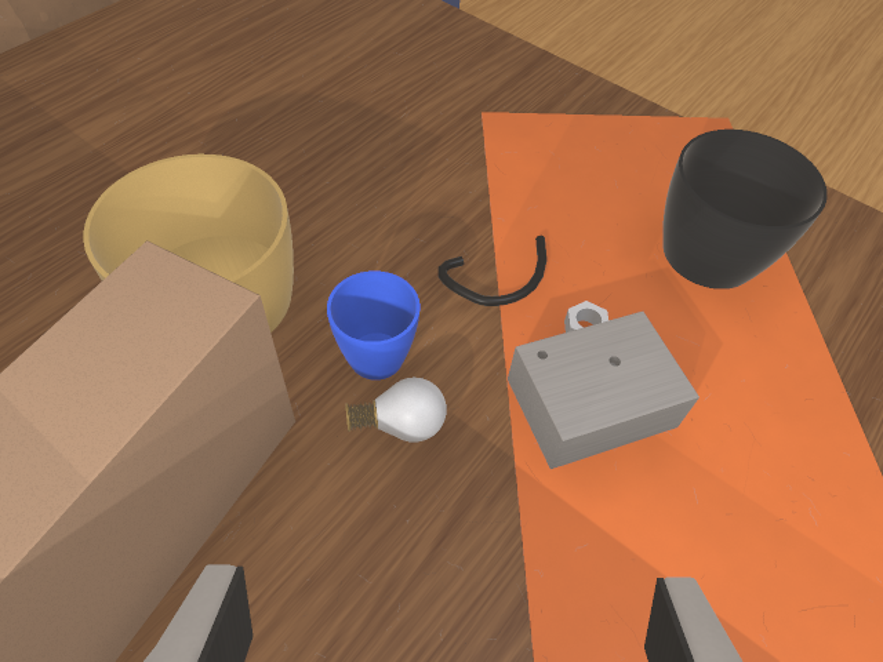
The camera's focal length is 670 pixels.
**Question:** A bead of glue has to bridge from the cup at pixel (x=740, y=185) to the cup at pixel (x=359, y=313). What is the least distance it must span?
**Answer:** 0.184 metres

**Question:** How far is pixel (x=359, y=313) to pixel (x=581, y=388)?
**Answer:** 0.143 metres

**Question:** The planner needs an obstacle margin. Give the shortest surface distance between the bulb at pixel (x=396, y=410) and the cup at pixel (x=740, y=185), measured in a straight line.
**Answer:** 0.195 metres

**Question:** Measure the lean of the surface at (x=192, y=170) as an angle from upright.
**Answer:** 1°

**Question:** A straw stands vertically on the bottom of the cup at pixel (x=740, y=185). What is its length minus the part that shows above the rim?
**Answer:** 0.071 metres

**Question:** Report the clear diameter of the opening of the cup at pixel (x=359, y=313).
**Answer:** 0.049 metres

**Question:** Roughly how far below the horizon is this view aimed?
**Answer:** 55°

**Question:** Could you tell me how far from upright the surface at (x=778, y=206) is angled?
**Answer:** 10°

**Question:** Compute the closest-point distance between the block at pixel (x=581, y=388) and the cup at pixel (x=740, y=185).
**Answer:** 0.067 metres

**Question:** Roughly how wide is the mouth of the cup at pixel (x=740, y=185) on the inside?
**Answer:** 0.089 metres

